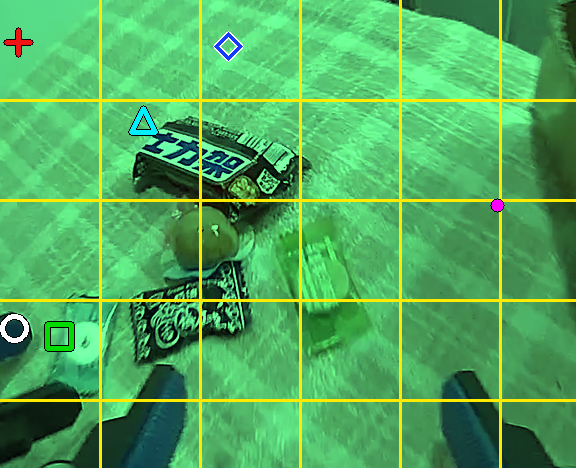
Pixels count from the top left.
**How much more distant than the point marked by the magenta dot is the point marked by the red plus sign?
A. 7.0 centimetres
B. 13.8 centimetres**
B.

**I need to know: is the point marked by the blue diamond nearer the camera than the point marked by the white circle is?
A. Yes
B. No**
B.

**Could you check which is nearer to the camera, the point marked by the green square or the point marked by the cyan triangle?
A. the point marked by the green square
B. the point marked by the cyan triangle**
A.

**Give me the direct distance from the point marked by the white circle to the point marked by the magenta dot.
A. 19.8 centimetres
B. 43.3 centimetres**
A.

